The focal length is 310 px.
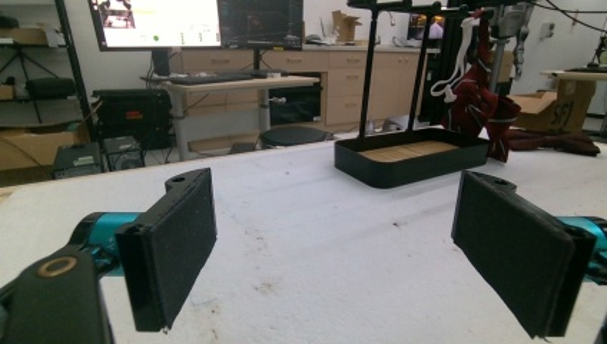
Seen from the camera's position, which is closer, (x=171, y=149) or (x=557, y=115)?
(x=557, y=115)

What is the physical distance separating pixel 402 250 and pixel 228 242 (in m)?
0.130

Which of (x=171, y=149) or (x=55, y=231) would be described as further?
(x=171, y=149)

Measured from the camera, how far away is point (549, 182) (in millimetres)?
349

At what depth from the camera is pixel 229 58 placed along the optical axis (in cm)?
235.8

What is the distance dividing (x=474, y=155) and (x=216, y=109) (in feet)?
7.217

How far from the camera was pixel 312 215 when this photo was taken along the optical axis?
27.5 centimetres

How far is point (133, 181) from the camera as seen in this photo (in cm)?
34.3

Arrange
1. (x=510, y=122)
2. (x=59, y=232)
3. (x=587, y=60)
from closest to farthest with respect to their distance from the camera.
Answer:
(x=59, y=232), (x=510, y=122), (x=587, y=60)

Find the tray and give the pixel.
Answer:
[411, 158]

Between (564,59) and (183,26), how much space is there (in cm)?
366.9

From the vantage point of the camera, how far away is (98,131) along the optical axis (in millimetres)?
2234

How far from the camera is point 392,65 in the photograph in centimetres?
280.0

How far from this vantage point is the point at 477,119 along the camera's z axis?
16.51 inches

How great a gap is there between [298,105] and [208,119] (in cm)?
109.1

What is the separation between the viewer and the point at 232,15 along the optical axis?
67.96 inches

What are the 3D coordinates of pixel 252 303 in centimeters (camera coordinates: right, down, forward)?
(-2.8, 7.6, 17.7)

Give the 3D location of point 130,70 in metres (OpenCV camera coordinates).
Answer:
(-1.448, -0.845, 2.608)
